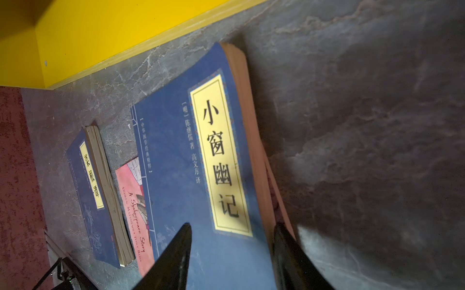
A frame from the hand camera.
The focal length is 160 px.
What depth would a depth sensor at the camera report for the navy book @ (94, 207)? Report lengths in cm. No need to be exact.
25
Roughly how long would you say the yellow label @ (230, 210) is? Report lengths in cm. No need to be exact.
9
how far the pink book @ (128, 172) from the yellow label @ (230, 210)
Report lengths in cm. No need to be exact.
15
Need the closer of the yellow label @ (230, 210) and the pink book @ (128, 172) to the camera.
yellow label
